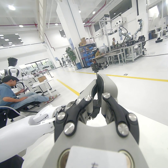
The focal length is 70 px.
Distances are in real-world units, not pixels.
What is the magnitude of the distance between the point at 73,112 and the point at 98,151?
0.04 metres

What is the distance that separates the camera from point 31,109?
8.585ft

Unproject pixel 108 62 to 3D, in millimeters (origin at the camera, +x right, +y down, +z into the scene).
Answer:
(1498, -1311, 4069)

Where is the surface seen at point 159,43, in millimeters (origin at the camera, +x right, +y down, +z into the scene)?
(5101, -2708, 3717)

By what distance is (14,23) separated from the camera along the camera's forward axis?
17.756 feet

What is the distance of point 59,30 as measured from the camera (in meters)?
6.98

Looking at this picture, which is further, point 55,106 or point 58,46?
point 58,46

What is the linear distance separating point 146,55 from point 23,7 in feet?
24.61

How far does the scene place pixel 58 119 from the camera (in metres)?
0.07

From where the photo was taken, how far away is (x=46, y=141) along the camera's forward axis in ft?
1.73

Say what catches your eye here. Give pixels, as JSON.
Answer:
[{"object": "zip tie", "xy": [97, 68]}]

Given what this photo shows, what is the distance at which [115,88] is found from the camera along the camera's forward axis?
93 mm

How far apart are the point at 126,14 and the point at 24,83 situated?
7.55 meters

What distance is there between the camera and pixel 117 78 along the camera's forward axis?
2.35 meters

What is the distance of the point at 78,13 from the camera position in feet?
14.19

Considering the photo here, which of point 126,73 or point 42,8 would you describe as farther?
point 42,8

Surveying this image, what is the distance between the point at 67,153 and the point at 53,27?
353.23 inches

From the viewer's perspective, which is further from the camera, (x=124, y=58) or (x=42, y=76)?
(x=124, y=58)
